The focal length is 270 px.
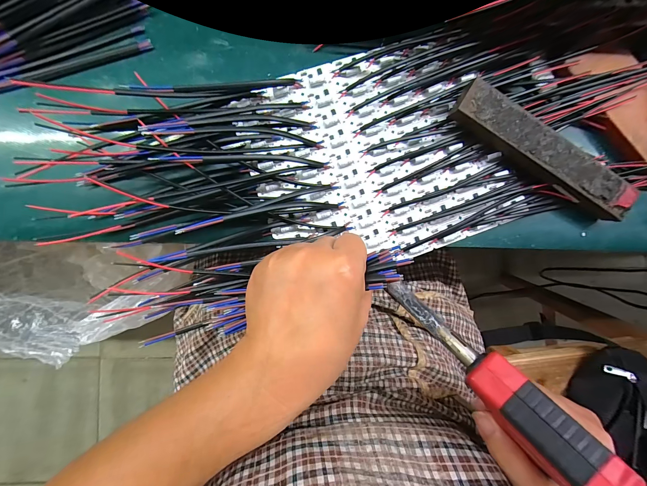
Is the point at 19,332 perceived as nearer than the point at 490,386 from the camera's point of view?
No

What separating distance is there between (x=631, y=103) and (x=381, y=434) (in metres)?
0.37

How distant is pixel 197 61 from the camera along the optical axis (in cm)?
24.6

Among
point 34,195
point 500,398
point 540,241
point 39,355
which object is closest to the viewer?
point 500,398

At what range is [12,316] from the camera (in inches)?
13.26

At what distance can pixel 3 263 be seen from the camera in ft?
1.20

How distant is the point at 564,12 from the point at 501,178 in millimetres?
159

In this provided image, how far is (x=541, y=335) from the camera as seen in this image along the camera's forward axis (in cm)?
55.0

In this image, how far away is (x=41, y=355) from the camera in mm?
327

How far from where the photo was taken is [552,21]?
253 mm

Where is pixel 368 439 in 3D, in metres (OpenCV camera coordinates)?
(0.032, 0.137, 0.190)

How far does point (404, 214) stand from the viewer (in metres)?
0.26

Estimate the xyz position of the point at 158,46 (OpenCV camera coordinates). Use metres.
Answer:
(-0.149, -0.177, 0.246)

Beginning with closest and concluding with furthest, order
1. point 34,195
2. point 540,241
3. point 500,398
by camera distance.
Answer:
point 500,398
point 34,195
point 540,241

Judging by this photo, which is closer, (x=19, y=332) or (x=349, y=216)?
(x=349, y=216)

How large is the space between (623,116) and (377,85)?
0.787 feet

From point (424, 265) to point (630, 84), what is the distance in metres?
0.26

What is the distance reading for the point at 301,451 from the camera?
7.06 inches

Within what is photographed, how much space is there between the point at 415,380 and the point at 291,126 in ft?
0.88

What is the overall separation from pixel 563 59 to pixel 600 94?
48 mm

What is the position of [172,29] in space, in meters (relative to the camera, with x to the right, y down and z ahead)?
(-0.136, -0.193, 0.246)

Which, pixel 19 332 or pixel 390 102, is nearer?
pixel 390 102

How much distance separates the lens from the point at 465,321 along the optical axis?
13.90 inches
